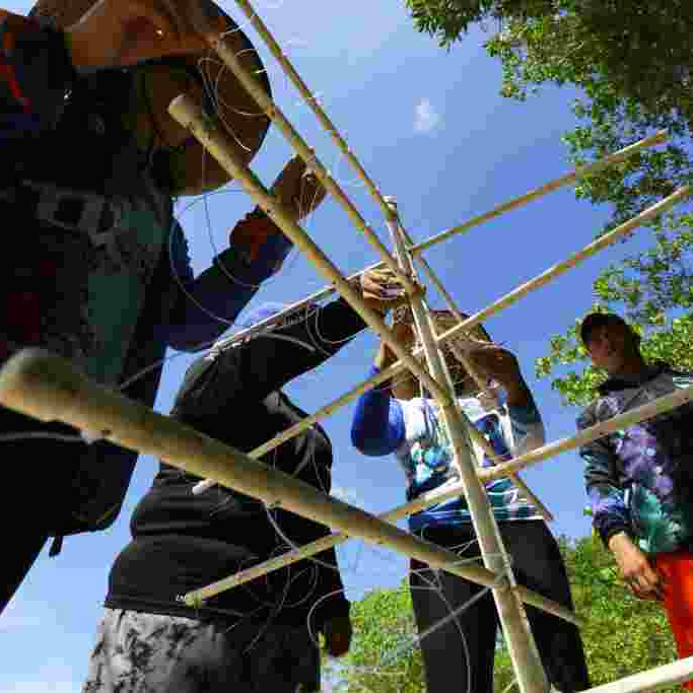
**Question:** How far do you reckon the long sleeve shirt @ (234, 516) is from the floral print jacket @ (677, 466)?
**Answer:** The straight-line distance between the long sleeve shirt @ (234, 516) and the floral print jacket @ (677, 466) is 40.8 inches.

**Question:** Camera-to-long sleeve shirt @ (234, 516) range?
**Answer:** The long sleeve shirt @ (234, 516) sits 47.8 inches from the camera.

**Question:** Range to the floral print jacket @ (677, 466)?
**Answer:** The distance between the lens and the floral print jacket @ (677, 466) is 60.1 inches.

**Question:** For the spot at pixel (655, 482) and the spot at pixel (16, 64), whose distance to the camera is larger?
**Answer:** Of the spot at pixel (655, 482) and the spot at pixel (16, 64), the more distant from the viewpoint is the spot at pixel (655, 482).

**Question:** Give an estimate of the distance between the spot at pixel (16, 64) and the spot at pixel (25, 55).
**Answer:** Going straight from the spot at pixel (16, 64) to the spot at pixel (25, 55) covers 0.9 inches.

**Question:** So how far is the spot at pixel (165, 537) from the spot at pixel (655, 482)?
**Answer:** The distance separating the spot at pixel (165, 537) and the spot at pixel (655, 482) is roughly 44.1 inches.

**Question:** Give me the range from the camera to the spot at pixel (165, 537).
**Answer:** From where the picture was taken, the spot at pixel (165, 537) is about 46.3 inches away.

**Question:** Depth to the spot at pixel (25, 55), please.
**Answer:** From the viewpoint of this photo, the spot at pixel (25, 55) is 30.9 inches away.

